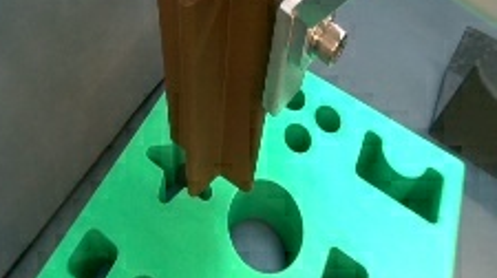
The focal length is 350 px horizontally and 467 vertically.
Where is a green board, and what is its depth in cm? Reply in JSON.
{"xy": [365, 210], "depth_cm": 24.6}
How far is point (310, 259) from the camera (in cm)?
22.8
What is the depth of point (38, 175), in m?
0.274
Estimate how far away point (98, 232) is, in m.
0.233
